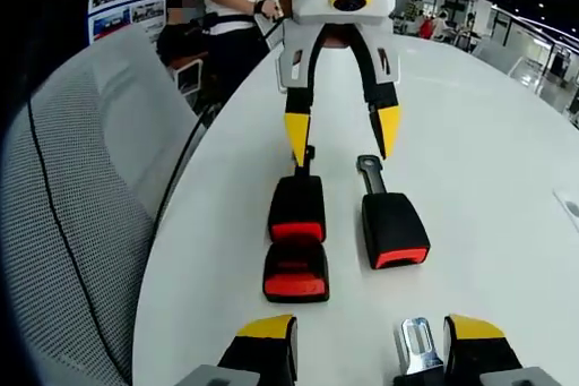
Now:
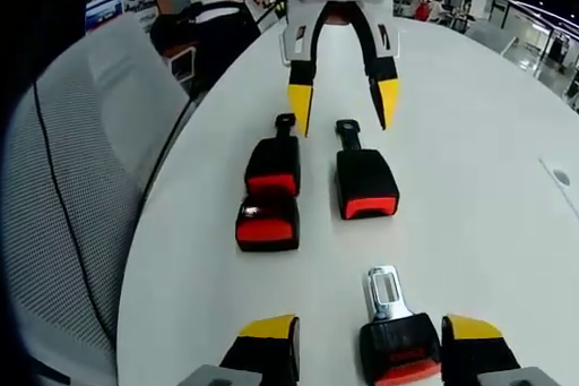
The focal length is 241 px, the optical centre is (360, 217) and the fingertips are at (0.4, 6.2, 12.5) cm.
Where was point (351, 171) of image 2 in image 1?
[379, 218]
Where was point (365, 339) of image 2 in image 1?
out of view
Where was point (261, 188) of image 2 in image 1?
[287, 236]
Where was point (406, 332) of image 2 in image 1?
[437, 380]
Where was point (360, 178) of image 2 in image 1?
[388, 225]
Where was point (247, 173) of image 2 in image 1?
[270, 218]
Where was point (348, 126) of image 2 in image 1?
[369, 162]
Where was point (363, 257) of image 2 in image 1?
[394, 309]
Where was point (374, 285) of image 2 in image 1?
[405, 336]
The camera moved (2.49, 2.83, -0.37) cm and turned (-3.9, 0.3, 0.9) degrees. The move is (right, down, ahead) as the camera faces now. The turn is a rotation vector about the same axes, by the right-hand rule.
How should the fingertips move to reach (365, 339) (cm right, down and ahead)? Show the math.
Same point in image 1: out of view, so can't triangulate
Depth by eye ~ 13.7 cm
Right of the camera ~ 0.3 cm
Down from the camera ~ 7.6 cm
From the fingertips = (right, down, depth) - fingertips = (0.3, 7.6, 13.7) - (0.4, 6.2, 12.5) = (-0.1, 1.4, 1.2) cm
Between the fingers? maybe
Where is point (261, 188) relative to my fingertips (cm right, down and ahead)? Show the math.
Same point in image 1: (287, 236)
Lens distortion: small
With the camera's turn undone = (287, 236) rotated by (3.9, -0.3, -0.9) degrees = (286, 221)
Disparity in y = 221 - 188 = 33 px
Pixels from centre = 221 - 217 = 4 px
Depth = (focal length * move down - pixels from centre * move ahead) / disparity = (241 * 2.83 - 4 * (-0.37)) / 33 = (682.03 - (-1.48)) / 33 = 683.51 / 33 = 20.7 cm
Right of the camera ~ -9.1 cm
Down from the camera ~ -2.7 cm
From the fingertips = (right, down, depth) - fingertips = (-9.1, -2.7, 20.7) - (0.4, 6.2, 12.5) = (-9.5, -8.9, 8.2) cm
Between the fingers? no
